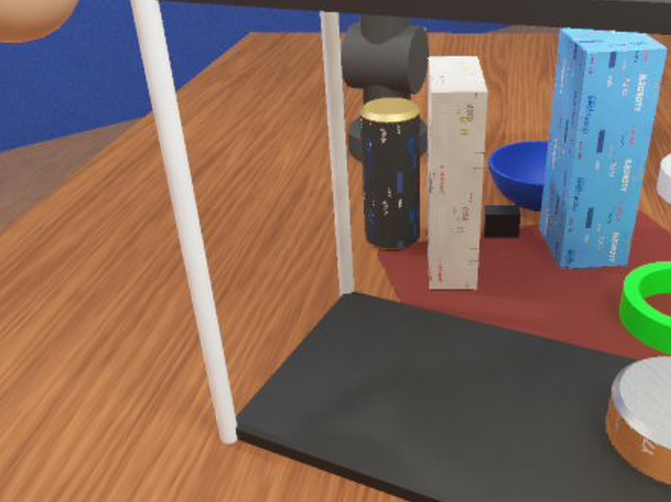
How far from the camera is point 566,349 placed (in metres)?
0.51

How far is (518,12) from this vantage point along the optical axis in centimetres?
24.9

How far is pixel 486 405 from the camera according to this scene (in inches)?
18.19

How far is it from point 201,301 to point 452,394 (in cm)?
18.4

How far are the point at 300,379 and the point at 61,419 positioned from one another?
16.8 centimetres

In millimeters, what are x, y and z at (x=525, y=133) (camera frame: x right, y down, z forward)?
(245, -152, 895)

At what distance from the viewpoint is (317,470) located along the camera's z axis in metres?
0.44

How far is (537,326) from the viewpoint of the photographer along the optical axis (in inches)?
21.56

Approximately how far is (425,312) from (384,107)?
0.606 ft

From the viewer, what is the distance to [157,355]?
0.55 meters

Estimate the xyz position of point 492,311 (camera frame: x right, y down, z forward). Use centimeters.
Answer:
(12.9, 4.9, 56.9)

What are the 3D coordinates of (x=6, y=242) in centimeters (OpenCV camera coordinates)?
(-33.2, -0.8, 72.3)

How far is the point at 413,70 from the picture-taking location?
78.4 cm

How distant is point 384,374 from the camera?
0.49m

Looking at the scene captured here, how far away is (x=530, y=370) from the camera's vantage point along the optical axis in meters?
0.49
